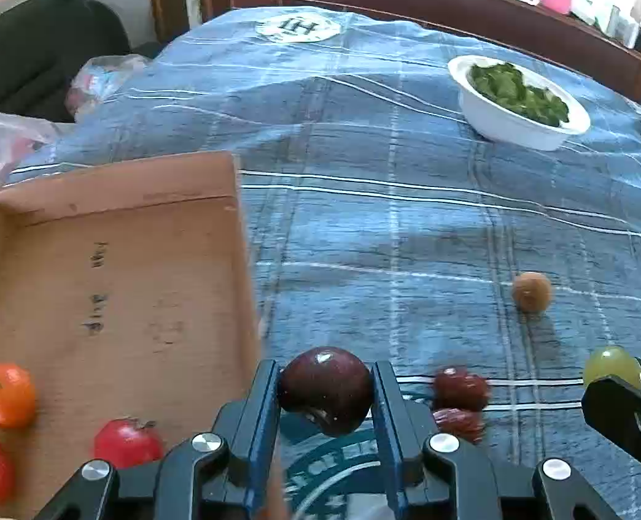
depth at the point at [374, 331] (inches) = 7.8
farther target (the point at [435, 56], the point at [387, 281]) = point at [435, 56]
point-to-point distance the point at [534, 167]–the point at [208, 309] (inches) = 11.3
closest to lens, the point at [534, 167] or the point at [570, 302] = point at [570, 302]
greater camera distance (the point at [208, 309], the point at [307, 435]) = point at [208, 309]
